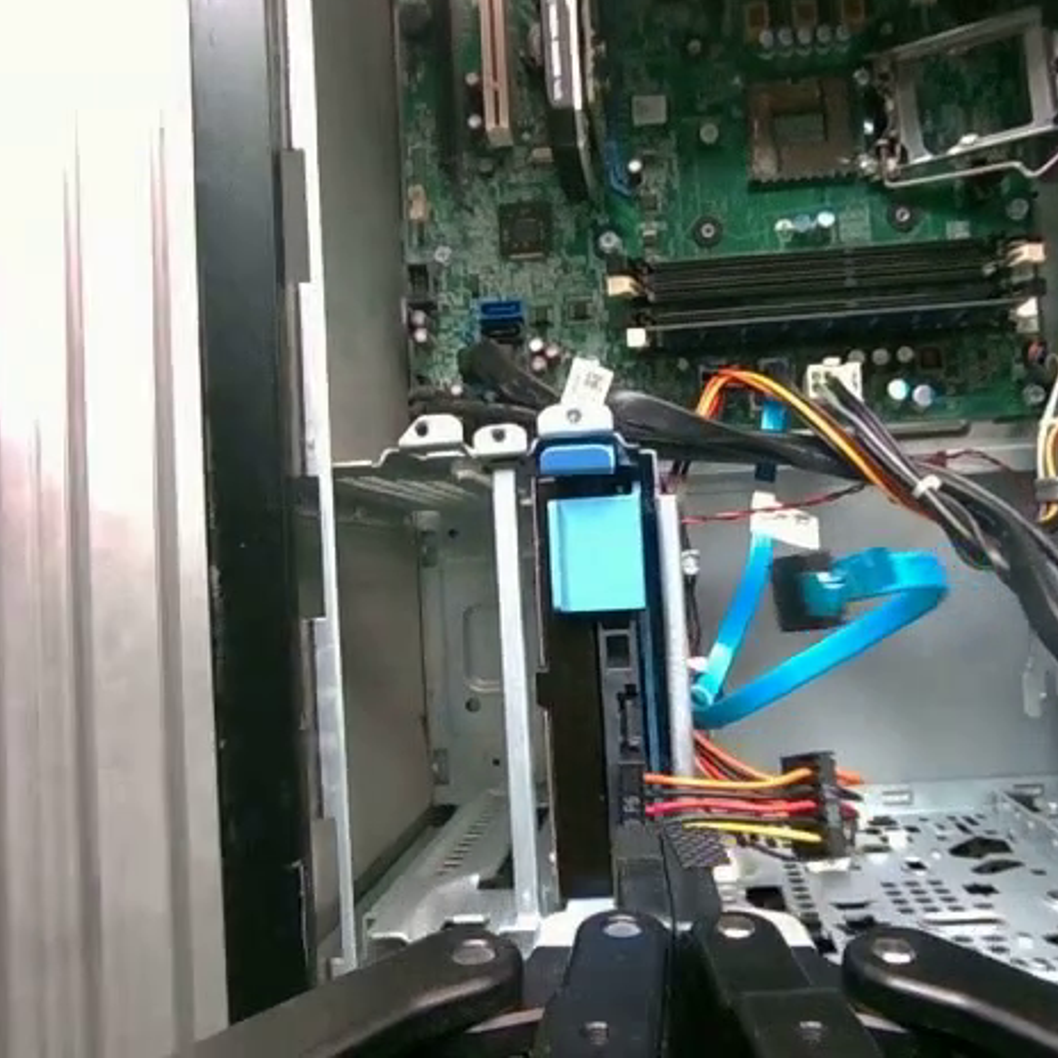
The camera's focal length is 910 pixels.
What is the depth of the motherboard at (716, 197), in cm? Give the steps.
Real span ~ 24.4 cm
Edge pixels: (404, 197), (1034, 197)
Span in the image = 1034 - 404 = 630 px
Depth = focal length * real span / span in the image = 910 * 24.4 / 630 = 35.2 cm
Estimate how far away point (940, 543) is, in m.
0.36
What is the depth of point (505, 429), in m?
0.21
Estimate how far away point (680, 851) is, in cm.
15.3
